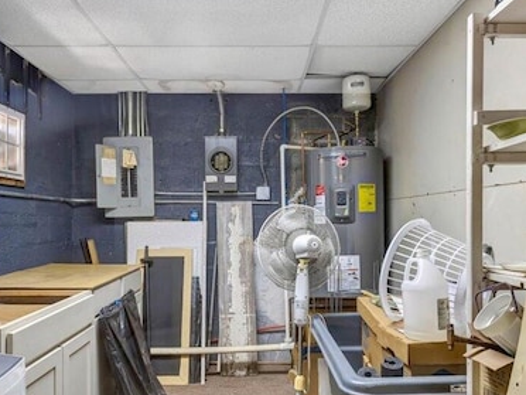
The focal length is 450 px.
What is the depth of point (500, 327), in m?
1.16
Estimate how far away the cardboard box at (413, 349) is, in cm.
154.1
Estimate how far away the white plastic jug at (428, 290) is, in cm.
155.9
